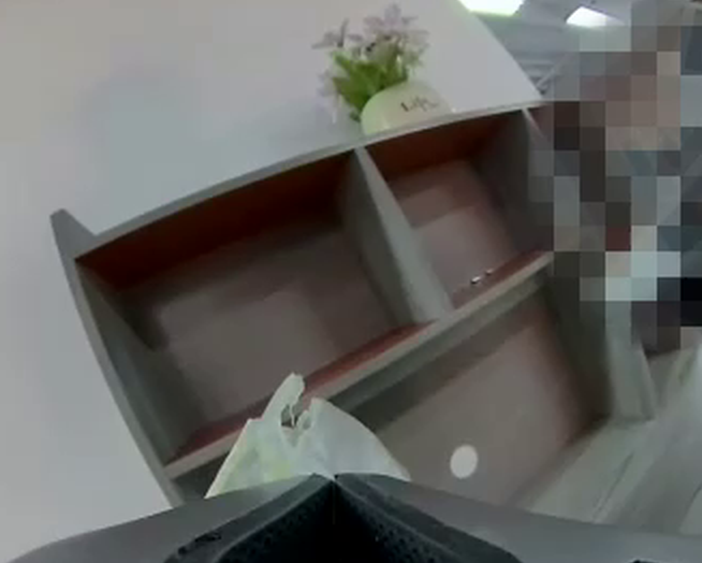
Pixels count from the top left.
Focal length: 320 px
By my estimate, the shelf at pixel (273,304) is 407mm from the camera.
The depth of the surface at (531,157) is 477mm.
The range from the camera to the surface at (597,310) is 466mm.
Between the surface at (56,400) and the surface at (318,508), the one that comes first in depth is the surface at (318,508).
The Euclidean distance from the surface at (597,310) to the shelf at pixel (273,304) measures 506mm.
The surface at (284,198) appears at a camera distance of 369mm.
Between the surface at (181,67) and the surface at (140,226), the lens is nearest to the surface at (140,226).
